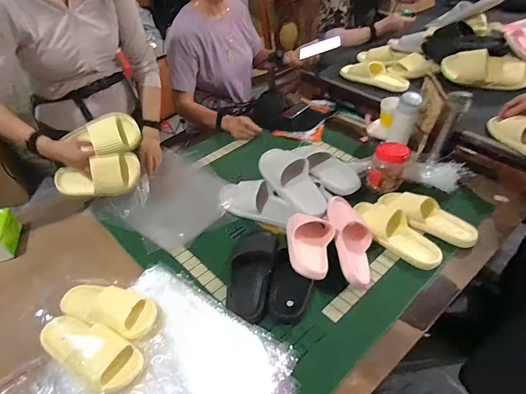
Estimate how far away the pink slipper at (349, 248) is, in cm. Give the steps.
Opposite edges: (340, 197), (364, 289)
Physical size across the line of sight ≈ 23.8 cm
Size in pixels = √((364 - 340)² + (289 - 197)²) = 95 px
Focal length ≈ 340 px
Depth = focal length × physical size / size in pixels = 340 × 23.8 / 95 = 85.2 cm
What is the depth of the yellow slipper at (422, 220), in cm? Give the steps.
Opposite edges: (392, 192), (471, 247)
Physical size across the line of sight ≈ 26.3 cm
Size in pixels = √((471 - 392)² + (247 - 192)²) = 96 px
Depth = focal length × physical size / size in pixels = 340 × 26.3 / 96 = 93.1 cm
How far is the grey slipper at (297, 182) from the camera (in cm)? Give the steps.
Opposite edges: (262, 155), (325, 212)
Physical size across the line of sight ≈ 24.7 cm
Size in pixels = √((325 - 262)² + (212 - 155)²) = 85 px
Depth = focal length × physical size / size in pixels = 340 × 24.7 / 85 = 98.8 cm
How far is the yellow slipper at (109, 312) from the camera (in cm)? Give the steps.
Opposite edges: (65, 293), (155, 329)
Physical size across the line of sight ≈ 21.3 cm
Size in pixels = √((155 - 65)² + (329 - 293)²) = 97 px
Depth = focal length × physical size / size in pixels = 340 × 21.3 / 97 = 74.7 cm
